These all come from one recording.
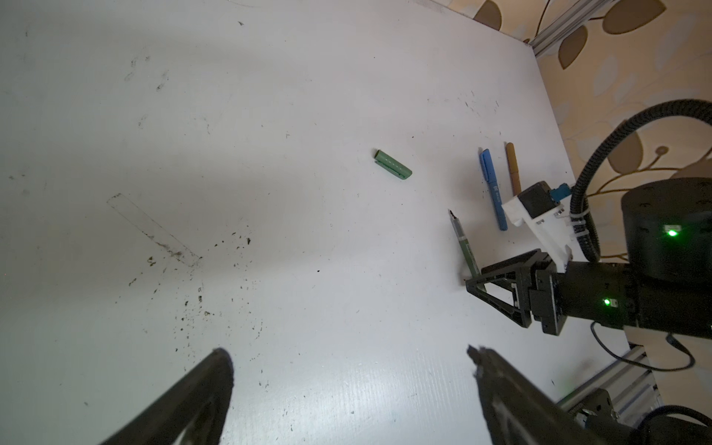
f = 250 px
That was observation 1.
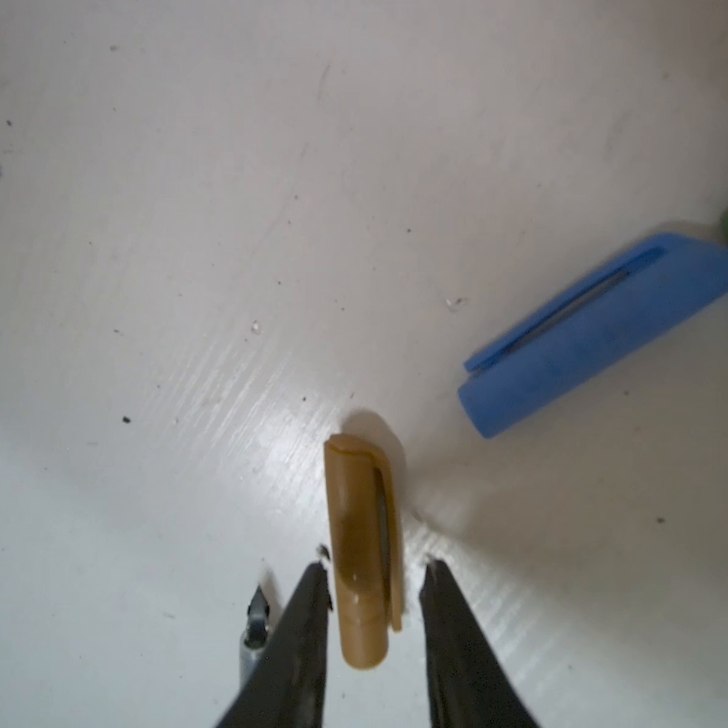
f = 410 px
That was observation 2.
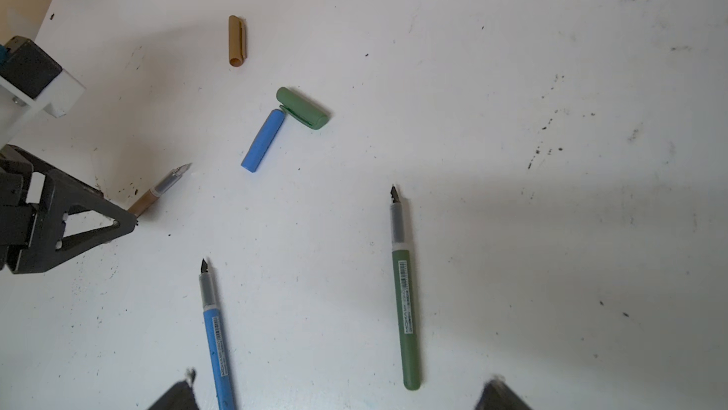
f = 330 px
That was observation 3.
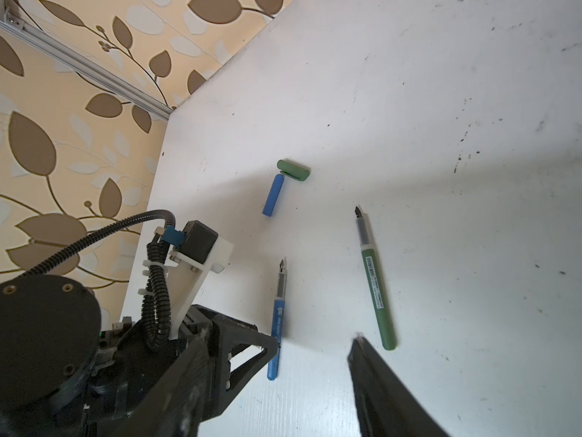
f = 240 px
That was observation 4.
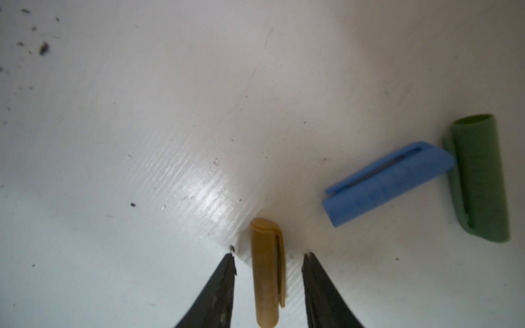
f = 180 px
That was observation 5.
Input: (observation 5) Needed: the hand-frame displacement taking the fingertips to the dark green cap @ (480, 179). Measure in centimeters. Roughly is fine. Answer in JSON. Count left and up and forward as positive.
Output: {"left_cm": -9, "up_cm": 4, "forward_cm": 1}
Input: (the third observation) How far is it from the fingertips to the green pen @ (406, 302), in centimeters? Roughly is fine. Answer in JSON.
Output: {"value_cm": 13}
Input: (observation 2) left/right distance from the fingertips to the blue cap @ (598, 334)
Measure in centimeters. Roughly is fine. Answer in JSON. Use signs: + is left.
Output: {"left_cm": -5}
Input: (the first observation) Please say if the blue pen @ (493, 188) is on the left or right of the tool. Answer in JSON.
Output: {"value": "right"}
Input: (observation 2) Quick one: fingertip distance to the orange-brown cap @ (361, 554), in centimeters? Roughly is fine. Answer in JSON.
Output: {"value_cm": 1}
